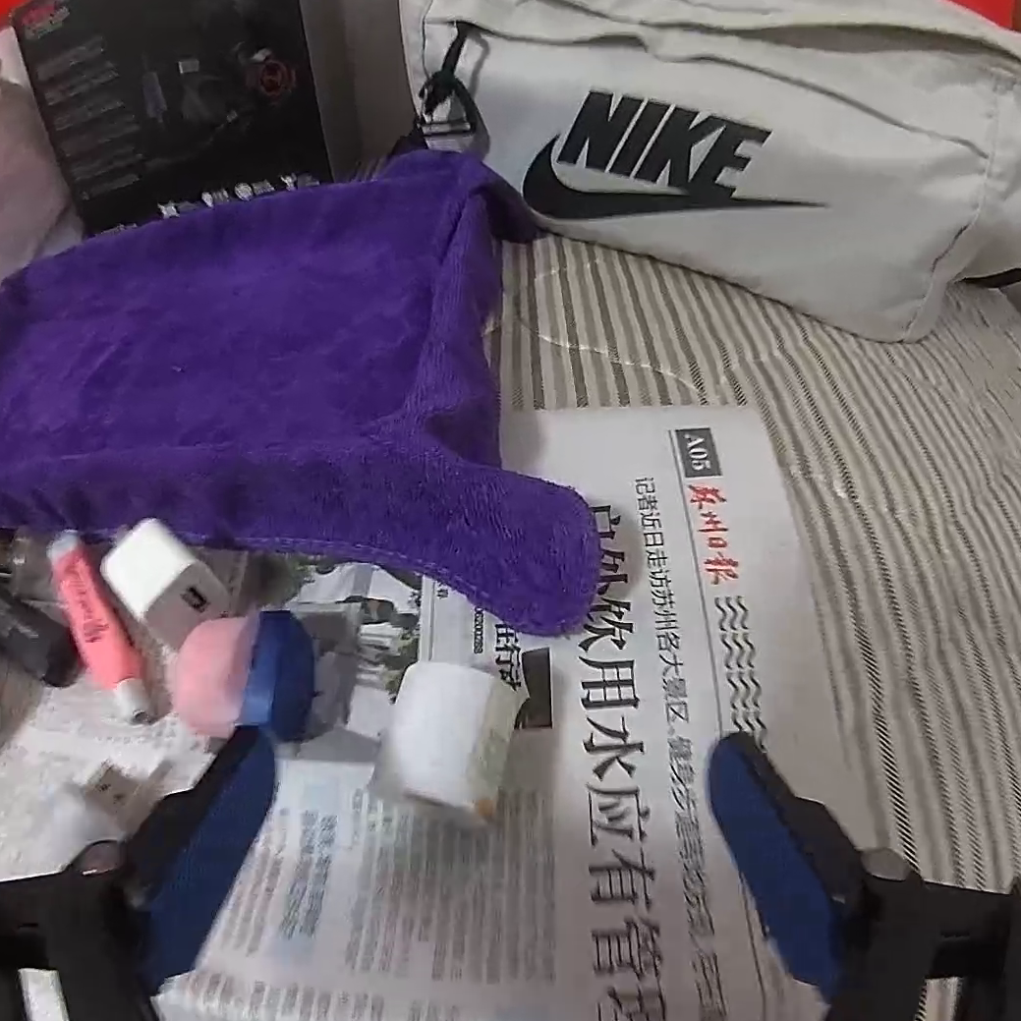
the small white cap at column 75, row 822 is the destination; in depth from the camera, the grey Nike bag at column 755, row 121 goes closer
In the frame, the small white cap at column 75, row 822 relative to the small white roll is on the left.
The pink-and-blue case at column 249, row 676, when compared with the small white cap at column 75, row 822 in the photo, sits on the right.
To reach the grey Nike bag at column 755, row 121, the small white cap at column 75, row 822 would have to move horizontally in the image, toward the right.
Moving the white charger over to the small white roll requires a horizontal shift in the frame to the right.
The way the pink-and-blue case at column 249, row 676 must go, vertically in the frame, to land at the grey Nike bag at column 755, row 121 is up.
In this shot, the vertical image direction of the white charger with respect to the small white cap at column 75, row 822 is up.
In image terms, the vertical direction the grey Nike bag at column 755, row 121 must move to reach the small white roll is down.
